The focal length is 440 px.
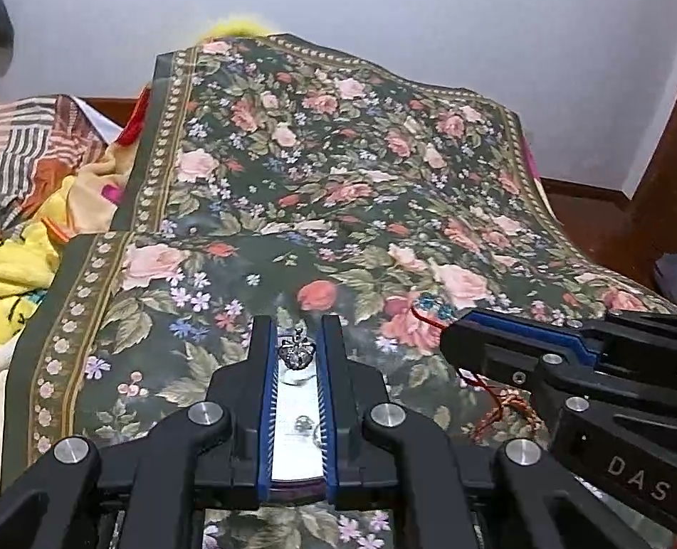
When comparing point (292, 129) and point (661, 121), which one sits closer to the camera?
point (292, 129)

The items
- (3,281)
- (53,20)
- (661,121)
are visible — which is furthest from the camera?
(661,121)

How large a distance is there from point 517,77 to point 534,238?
1.19m

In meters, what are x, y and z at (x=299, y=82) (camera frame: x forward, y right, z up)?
(0.691, -0.063, 0.324)

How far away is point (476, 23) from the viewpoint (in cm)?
134.7

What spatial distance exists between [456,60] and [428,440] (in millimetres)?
1651

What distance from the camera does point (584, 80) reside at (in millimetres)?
1558

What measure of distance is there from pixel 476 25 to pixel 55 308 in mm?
1593

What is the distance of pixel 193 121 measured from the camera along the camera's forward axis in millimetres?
537

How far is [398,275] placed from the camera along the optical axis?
34.5 cm

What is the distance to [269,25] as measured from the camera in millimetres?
1259

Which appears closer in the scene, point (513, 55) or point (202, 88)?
point (202, 88)

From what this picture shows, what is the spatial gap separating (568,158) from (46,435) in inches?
85.70

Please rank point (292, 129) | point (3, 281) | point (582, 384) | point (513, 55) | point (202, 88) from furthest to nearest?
point (513, 55)
point (292, 129)
point (202, 88)
point (3, 281)
point (582, 384)

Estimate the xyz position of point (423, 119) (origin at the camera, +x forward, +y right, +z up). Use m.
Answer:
(0.737, 0.156, 0.272)

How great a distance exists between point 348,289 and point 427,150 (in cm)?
46.0

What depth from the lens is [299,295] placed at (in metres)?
0.31

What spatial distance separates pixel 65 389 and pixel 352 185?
0.41 metres

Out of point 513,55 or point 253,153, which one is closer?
point 253,153

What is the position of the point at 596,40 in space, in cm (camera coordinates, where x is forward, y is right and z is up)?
(143.1, 113.7, 94.1)

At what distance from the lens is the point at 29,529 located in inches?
1.90

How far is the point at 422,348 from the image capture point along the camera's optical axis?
11.72 inches

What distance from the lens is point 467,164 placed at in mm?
746
